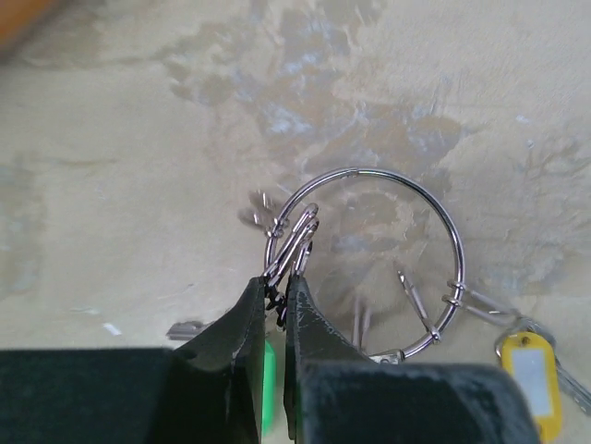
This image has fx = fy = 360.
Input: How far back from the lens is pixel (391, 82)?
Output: It's about 18.9cm away.
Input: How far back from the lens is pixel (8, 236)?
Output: It's about 19.3cm away.
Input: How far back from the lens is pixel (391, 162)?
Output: It's about 18.3cm away.
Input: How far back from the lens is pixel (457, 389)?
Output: It's about 3.2cm away.
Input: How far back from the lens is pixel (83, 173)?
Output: It's about 19.4cm away.
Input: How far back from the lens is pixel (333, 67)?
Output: It's about 19.2cm away.
